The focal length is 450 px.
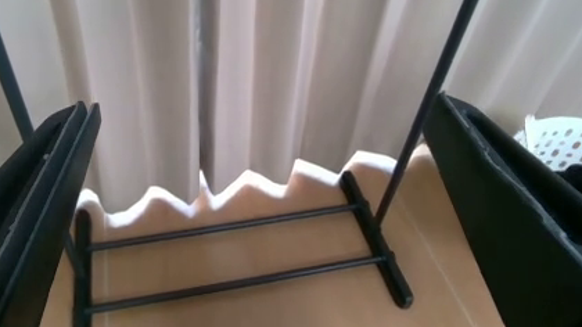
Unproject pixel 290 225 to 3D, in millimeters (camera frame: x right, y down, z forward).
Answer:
(-7, 166, 1259)

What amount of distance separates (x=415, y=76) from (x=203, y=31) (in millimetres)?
588

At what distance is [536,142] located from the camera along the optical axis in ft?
3.957

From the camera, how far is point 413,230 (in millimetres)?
1299

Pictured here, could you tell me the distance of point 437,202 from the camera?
1.381 meters

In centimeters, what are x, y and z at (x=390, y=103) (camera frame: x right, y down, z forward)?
(26.1, -16.5, 126.3)

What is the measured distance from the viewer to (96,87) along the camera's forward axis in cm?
86.8

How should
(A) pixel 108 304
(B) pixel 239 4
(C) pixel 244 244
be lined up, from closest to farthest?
1. (B) pixel 239 4
2. (A) pixel 108 304
3. (C) pixel 244 244

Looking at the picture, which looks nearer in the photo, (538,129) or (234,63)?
(234,63)

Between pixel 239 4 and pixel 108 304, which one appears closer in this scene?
pixel 239 4

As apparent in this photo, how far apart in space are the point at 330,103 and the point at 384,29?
247 mm

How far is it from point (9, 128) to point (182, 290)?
1.793 ft

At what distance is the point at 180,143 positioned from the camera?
1063 millimetres

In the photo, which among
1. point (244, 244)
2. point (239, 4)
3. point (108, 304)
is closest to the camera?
point (239, 4)

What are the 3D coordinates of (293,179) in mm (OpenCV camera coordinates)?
(1, 45, 1370)

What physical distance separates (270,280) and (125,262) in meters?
0.367

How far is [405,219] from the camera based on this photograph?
1322 millimetres

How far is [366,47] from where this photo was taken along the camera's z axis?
3.416 feet

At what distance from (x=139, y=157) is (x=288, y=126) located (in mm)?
384

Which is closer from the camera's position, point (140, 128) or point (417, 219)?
point (140, 128)

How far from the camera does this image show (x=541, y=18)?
45.04 inches

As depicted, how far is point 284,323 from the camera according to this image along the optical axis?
1076mm

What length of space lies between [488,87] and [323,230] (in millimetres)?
579
